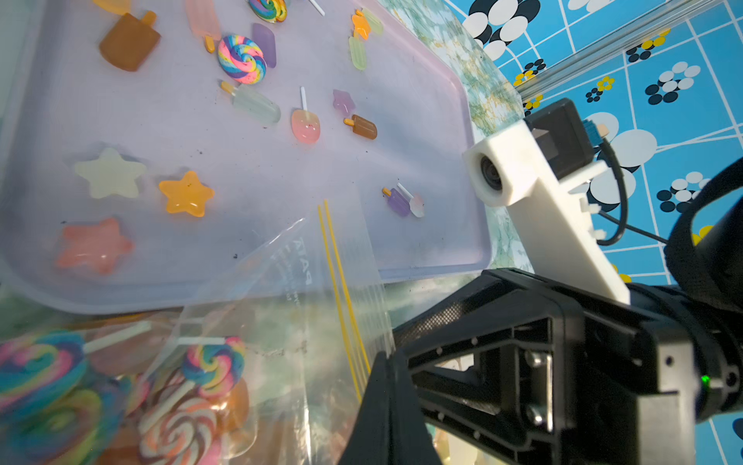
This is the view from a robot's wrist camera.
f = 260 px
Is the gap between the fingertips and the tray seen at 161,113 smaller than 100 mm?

no

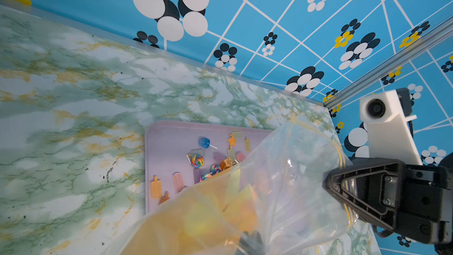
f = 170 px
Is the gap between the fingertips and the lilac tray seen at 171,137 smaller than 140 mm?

no

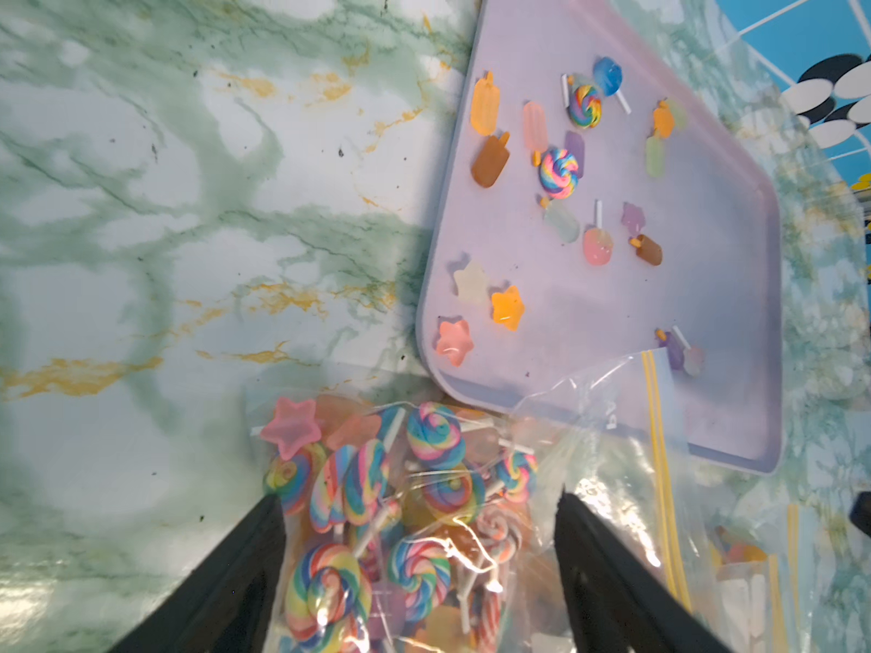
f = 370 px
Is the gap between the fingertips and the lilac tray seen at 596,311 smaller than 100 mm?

no

